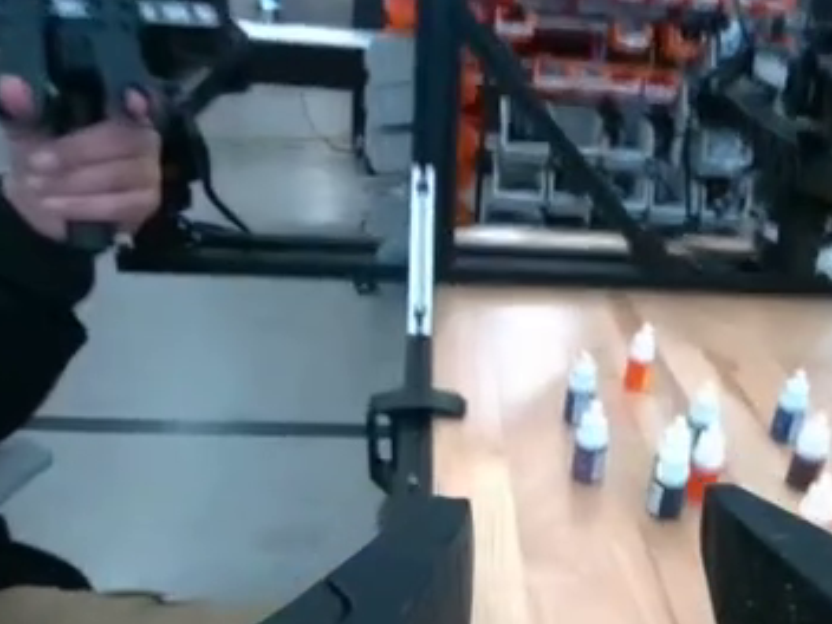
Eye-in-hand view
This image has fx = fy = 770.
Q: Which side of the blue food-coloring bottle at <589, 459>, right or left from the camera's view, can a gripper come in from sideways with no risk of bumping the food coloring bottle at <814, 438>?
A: left
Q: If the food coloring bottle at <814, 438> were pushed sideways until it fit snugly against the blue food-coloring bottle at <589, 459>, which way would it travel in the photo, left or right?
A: left
